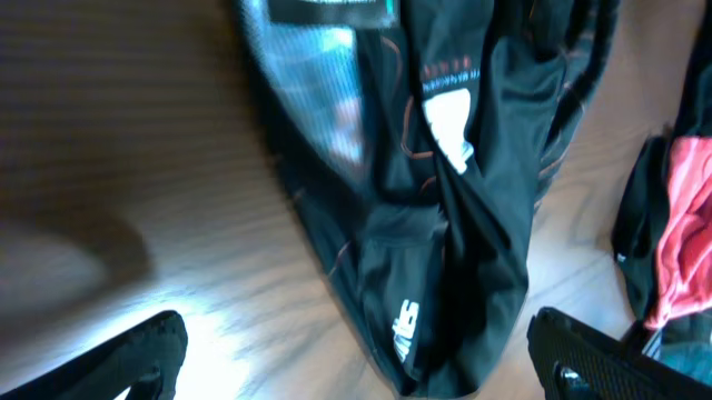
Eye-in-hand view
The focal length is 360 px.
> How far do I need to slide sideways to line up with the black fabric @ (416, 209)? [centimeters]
Just about 2.7 centimeters right.
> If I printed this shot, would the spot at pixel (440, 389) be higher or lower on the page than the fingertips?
The spot at pixel (440, 389) is lower in the shot.
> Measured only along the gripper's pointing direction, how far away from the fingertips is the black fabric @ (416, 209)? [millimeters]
75 millimeters in the pointing direction.
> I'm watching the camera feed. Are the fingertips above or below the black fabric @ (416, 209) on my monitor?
The fingertips appear below the black fabric @ (416, 209) in the 2D image.
